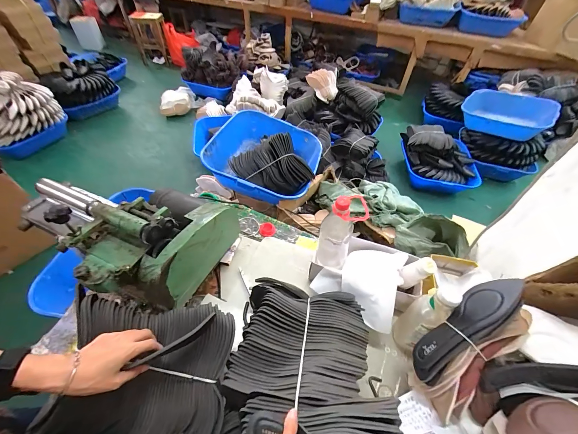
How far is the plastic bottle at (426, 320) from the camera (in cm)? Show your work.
Edge pixels: (457, 287), (397, 348)
Physical size ~ 18.8 cm
Size in pixels = sqrt((457 - 397)**2 + (348 - 287)**2) = 86 px
Focal length ~ 260 px
Depth = focal length * physical size / size in pixels = 260 * 18.8 / 86 = 56.8 cm
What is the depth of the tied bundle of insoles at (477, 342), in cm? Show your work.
Edge pixels: (523, 280), (415, 390)
Physical size ~ 29.6 cm
Size in pixels = sqrt((523 - 415)**2 + (390 - 280)**2) = 154 px
Depth = focal length * physical size / size in pixels = 260 * 29.6 / 154 = 50.0 cm
